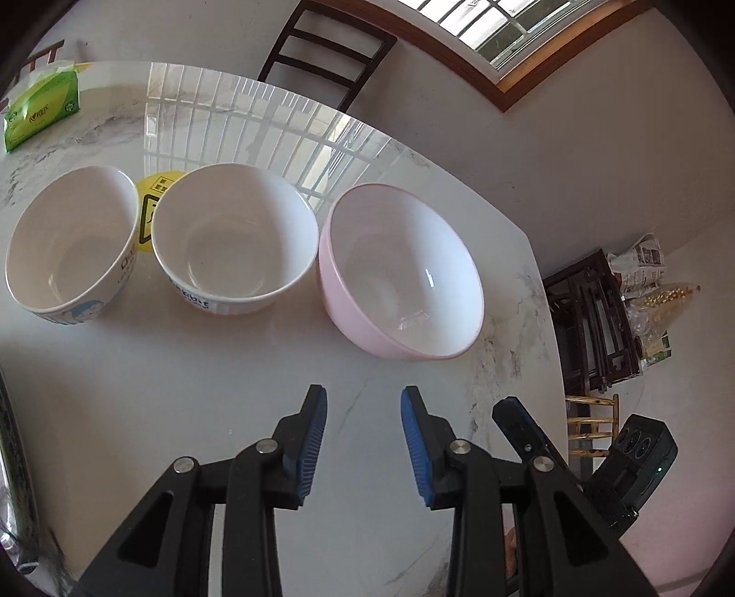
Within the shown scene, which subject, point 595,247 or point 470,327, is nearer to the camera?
point 470,327

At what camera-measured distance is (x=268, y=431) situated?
0.569 ft

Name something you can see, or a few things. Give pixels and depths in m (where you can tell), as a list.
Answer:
- Rabbit bowl [234, 243]: 0.199 m
- blue cartoon bowl [70, 248]
- pink bowl [404, 280]: 0.246 m

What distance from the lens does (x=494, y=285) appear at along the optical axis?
0.403 meters

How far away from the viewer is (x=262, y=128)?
275 mm

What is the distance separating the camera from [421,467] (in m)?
0.076

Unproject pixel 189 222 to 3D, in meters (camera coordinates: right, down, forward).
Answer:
(-0.128, -0.071, 0.172)

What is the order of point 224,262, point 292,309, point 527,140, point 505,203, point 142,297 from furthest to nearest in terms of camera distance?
point 505,203 → point 527,140 → point 292,309 → point 224,262 → point 142,297

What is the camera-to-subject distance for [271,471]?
67 millimetres

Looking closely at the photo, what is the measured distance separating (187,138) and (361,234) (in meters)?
0.228

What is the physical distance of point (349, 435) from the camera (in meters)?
0.203

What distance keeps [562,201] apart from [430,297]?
1517 mm

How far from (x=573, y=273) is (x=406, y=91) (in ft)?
5.864

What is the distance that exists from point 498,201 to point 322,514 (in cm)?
146.7

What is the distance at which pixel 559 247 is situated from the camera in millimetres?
1525

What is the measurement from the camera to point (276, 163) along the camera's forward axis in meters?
0.265

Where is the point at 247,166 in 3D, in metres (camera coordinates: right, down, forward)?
(-0.082, -0.108, 0.169)

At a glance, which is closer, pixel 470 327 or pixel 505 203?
pixel 470 327
